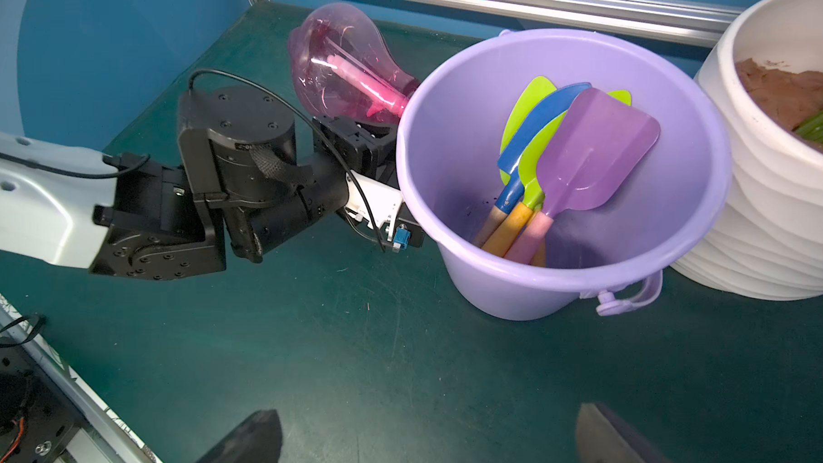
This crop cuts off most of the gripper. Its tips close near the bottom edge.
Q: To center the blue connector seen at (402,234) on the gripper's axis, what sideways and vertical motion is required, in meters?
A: left 0.018 meters, then down 0.022 meters
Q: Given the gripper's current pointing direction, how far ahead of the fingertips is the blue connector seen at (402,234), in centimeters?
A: ~21.1 centimeters
